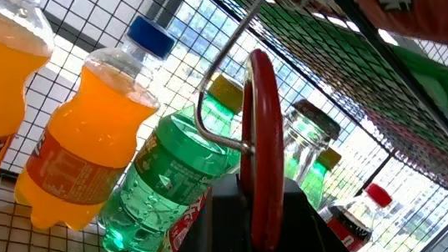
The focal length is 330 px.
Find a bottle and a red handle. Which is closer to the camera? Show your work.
Bottle: at (83, 151), depth ≈ 22.3 cm
Red handle: at (262, 168), depth ≈ 6.2 cm
Depths: 6.2 < 22.3
Closer to the camera: red handle
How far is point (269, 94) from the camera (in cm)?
6.3
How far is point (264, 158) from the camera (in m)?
0.062
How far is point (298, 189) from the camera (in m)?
0.079
